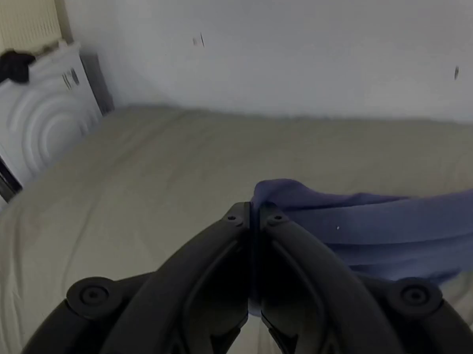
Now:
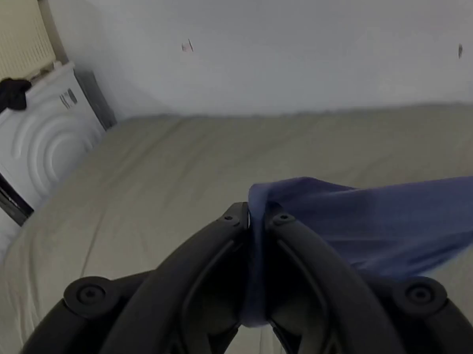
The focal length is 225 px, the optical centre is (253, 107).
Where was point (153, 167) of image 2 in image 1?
[152, 155]
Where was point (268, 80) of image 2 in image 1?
[272, 83]
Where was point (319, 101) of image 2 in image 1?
[318, 108]
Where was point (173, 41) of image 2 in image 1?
[184, 34]
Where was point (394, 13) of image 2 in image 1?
[399, 33]
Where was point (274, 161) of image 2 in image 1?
[274, 159]
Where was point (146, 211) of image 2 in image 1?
[143, 197]
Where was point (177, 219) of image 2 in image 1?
[175, 207]
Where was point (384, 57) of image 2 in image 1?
[384, 73]
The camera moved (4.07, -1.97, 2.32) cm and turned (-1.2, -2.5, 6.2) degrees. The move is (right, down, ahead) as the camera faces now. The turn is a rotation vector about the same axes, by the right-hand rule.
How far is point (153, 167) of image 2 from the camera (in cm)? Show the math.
In image 1: (152, 155)
Lens distortion: too large to triangulate
Estimated depth: about 62.9 cm
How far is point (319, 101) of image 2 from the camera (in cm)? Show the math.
In image 1: (318, 108)
Lens distortion: small
With the camera's turn undone = (318, 108) rotated by (1.2, 2.5, -6.2) degrees = (328, 96)
Shift in x = 328 - 319 = 9 px, too small to triangulate
Estimated depth: about 79.4 cm
